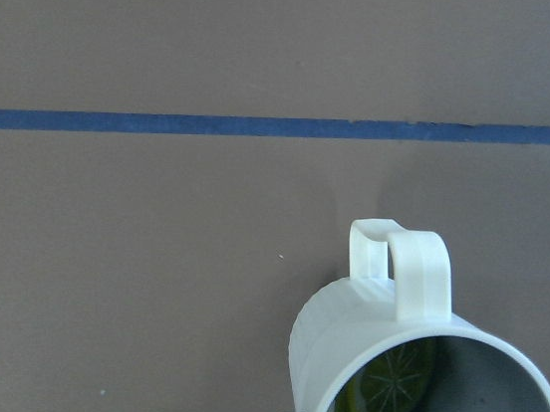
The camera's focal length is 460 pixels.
In this picture, how far from the camera is point (x=329, y=166)?
(A) 24.7 cm
(B) 36.4 cm
(C) 53.6 cm
A
Determine whether point (x=264, y=115) is positioned at a distance of less than 10 cm from the camera.
(A) Yes
(B) No
B
Find the distance between point (x=264, y=115) and point (x=329, y=166).
(A) 2.3 cm
(B) 8.1 cm
(C) 1.3 cm
(D) 4.4 cm
D
What distance is point (x=87, y=388) from the camera at?
(A) 24.9 cm
(B) 8.9 cm
(C) 14.9 cm
A
